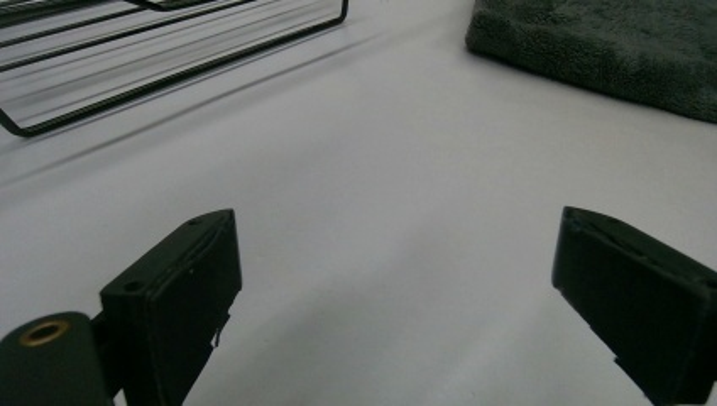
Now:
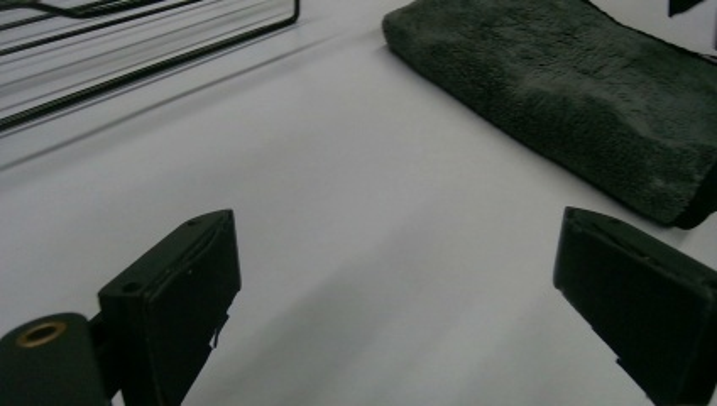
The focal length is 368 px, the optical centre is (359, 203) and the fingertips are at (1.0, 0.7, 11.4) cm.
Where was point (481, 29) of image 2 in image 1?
[548, 15]
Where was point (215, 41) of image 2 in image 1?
[266, 40]
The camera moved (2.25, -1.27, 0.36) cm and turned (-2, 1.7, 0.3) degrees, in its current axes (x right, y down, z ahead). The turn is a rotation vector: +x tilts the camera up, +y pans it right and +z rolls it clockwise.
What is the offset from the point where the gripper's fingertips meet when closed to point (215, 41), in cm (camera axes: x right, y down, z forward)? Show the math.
Same point in image 1: (266, 40)
Lens distortion: small
Corrected for the turn = (266, 40) rotated by (2, -1.7, -0.3) degrees = (252, 24)
Disparity in x = 252 - 215 = 37 px
Pixels from centre = 252 - 359 = -107 px
Depth = (focal length * move right - pixels from centre * move ahead) / disparity = (368 * 2.25 - (-107) * 0.36) / 37 = (828 - (-38.52)) / 37 = 866.52 / 37 = 23.4 cm
Right of the camera = (x - centre x) * depth / focal length = (215 - 359) * 23.4 / 368 = -9.2 cm
Down from the camera = (y - centre y) * depth / focal length = (41 - 203) * 23.4 / 368 = -10.3 cm
From the fingertips = (right, down, depth) - fingertips = (-9.2, -10.3, 23.4) - (1.0, 0.7, 11.4) = (-10.2, -11.0, 12.0) cm
Is that point where the fingertips would close? no
